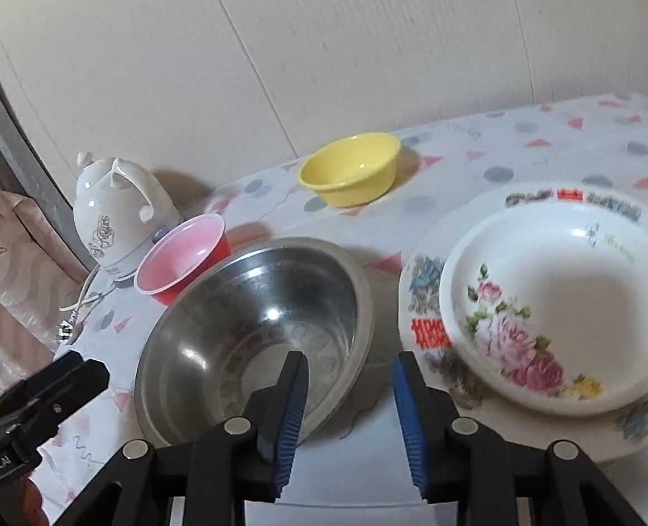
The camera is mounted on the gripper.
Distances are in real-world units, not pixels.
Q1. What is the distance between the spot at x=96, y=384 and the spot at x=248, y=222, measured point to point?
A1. 11.8 in.

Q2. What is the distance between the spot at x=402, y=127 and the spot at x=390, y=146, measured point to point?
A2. 5.8 in.

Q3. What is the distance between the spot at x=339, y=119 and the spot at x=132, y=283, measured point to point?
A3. 15.1 in.

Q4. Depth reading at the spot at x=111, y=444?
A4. 9.3 in.

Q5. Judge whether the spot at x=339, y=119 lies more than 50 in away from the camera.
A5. No.

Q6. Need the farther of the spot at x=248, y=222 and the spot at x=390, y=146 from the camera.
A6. The spot at x=248, y=222.

